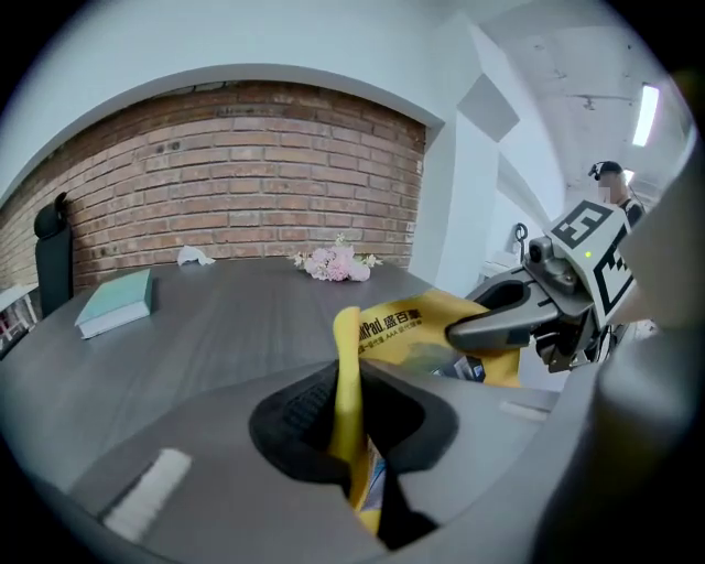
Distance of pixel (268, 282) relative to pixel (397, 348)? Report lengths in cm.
Approximately 35.5 cm
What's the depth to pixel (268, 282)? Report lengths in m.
Approximately 0.401 m
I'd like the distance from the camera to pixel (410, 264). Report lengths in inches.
Approximately 34.8 in
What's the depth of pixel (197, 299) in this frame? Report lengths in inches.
Approximately 11.3 in
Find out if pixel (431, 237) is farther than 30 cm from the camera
Yes
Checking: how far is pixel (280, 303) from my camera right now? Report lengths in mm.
Approximately 316 mm
